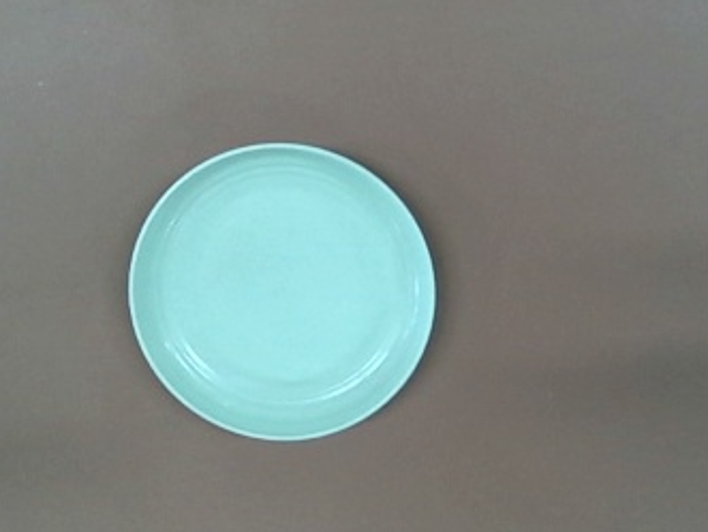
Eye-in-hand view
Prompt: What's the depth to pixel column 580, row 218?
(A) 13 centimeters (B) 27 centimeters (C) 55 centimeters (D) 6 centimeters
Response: (C)

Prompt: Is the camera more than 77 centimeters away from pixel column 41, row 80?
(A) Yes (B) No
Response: (B)

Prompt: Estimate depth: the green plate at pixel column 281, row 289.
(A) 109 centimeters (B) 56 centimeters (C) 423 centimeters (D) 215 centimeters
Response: (B)

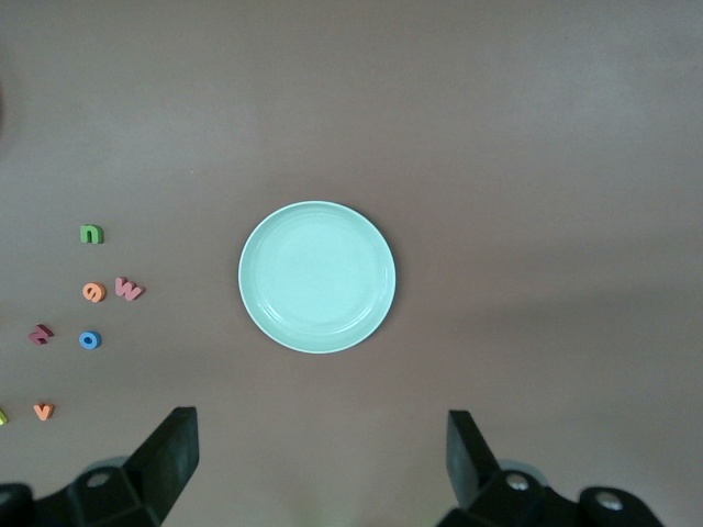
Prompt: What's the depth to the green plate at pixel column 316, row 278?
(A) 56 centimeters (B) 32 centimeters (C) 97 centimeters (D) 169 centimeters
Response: (A)

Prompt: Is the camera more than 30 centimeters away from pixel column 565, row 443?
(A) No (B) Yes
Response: (B)

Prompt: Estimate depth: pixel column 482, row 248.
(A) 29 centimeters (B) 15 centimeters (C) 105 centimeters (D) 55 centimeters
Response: (D)

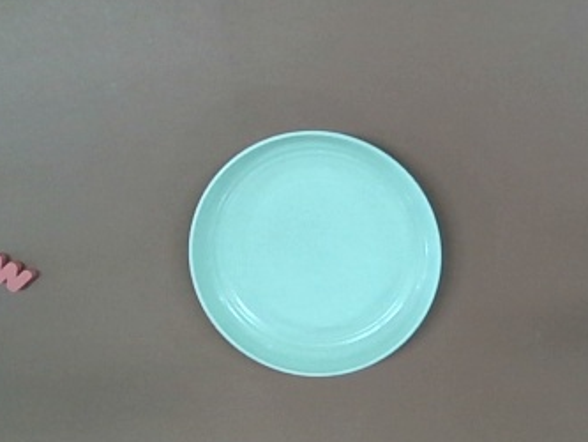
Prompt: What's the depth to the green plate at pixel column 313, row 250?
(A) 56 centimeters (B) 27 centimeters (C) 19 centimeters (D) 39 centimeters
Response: (A)

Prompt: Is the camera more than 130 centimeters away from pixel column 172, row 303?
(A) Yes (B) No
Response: (B)

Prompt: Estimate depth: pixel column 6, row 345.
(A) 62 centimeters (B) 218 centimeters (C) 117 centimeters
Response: (A)

